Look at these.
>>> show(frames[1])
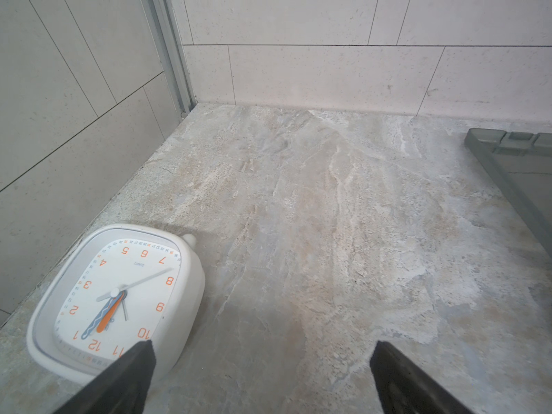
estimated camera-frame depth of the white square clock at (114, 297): 141 mm
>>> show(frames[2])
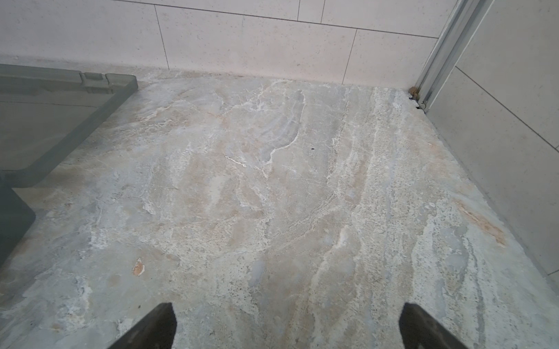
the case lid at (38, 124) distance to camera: 262 mm
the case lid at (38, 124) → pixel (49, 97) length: 48 mm
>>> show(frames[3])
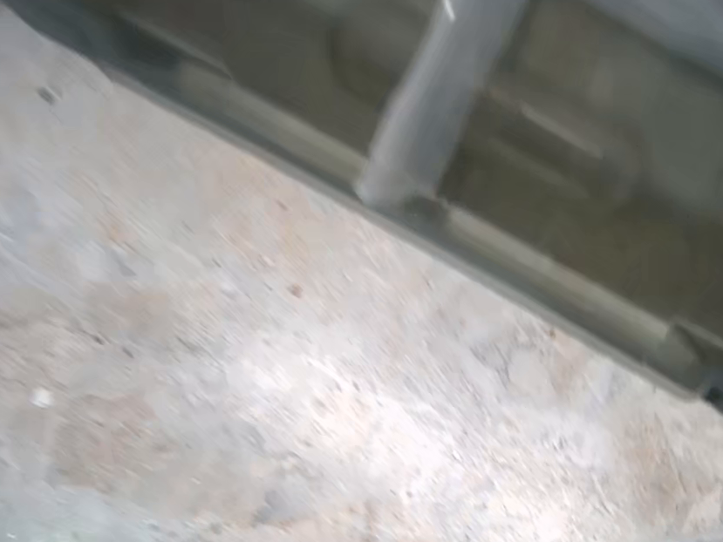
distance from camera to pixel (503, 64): 174 mm
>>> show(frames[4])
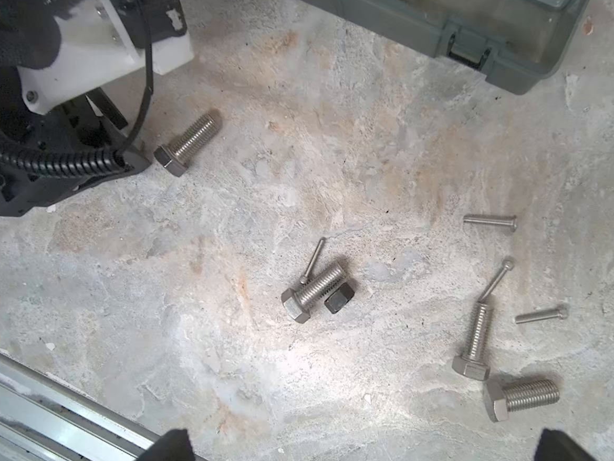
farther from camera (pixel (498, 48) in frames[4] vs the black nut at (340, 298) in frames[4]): the black nut at (340, 298) in frames[4]
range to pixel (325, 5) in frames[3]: 192 mm
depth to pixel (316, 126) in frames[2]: 311 mm
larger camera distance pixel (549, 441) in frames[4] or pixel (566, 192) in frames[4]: pixel (566, 192) in frames[4]
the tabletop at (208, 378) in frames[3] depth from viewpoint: 223 mm
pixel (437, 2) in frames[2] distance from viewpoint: 357 mm
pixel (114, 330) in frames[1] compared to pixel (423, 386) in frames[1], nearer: pixel (423, 386) in frames[1]
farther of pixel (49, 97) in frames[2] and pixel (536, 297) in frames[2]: pixel (49, 97) in frames[2]
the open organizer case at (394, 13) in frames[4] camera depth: 223 mm
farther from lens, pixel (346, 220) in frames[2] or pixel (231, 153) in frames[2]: pixel (231, 153) in frames[2]
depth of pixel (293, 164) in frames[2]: 259 mm
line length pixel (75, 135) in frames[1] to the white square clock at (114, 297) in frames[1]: 221 mm
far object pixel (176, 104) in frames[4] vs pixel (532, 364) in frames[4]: pixel (176, 104) in frames[4]
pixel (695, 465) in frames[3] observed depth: 160 mm
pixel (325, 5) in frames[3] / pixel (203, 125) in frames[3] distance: 53 mm
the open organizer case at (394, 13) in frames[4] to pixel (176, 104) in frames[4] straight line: 186 mm
